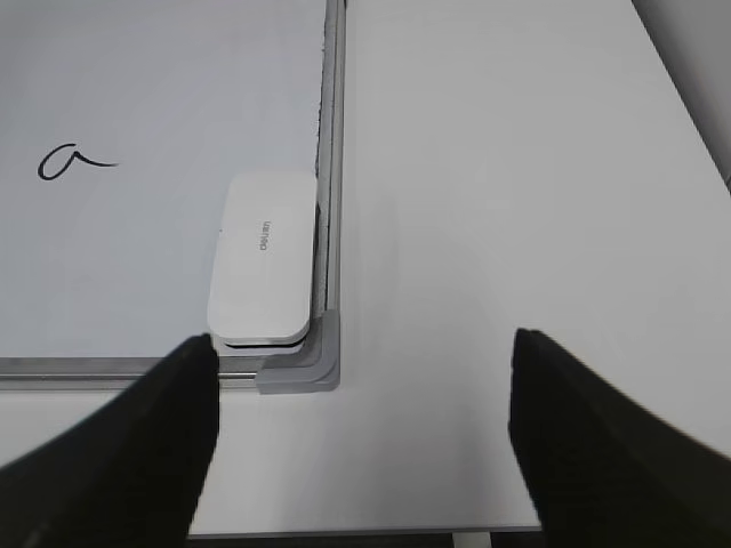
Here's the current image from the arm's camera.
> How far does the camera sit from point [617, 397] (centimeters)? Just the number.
9.0
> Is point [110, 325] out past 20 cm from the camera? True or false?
true
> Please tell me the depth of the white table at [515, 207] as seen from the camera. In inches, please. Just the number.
16.0
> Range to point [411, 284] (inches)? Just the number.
14.6
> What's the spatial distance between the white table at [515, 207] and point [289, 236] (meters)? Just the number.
0.166
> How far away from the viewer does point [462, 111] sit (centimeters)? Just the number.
46.6
